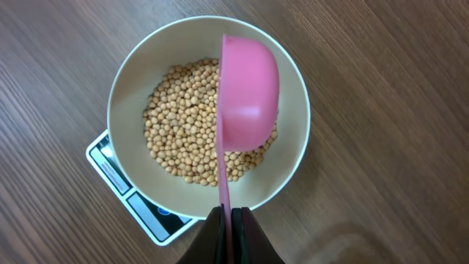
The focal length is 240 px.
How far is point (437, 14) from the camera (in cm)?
29.4
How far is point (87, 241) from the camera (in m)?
0.298
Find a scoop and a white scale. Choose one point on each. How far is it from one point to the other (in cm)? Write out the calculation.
Scoop: at (248, 85), depth ≈ 11.8 cm
White scale: at (163, 224), depth ≈ 27.9 cm
Difference across the image ≈ 15.9 cm
Depth difference = 27.9 − 11.8 = 16.1 cm
Distance = √(difference across the image² + depth difference²) = √(15.9² + 16.1²) = 22.6 cm
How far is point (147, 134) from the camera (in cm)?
23.5
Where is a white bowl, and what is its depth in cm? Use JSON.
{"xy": [186, 41], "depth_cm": 21.7}
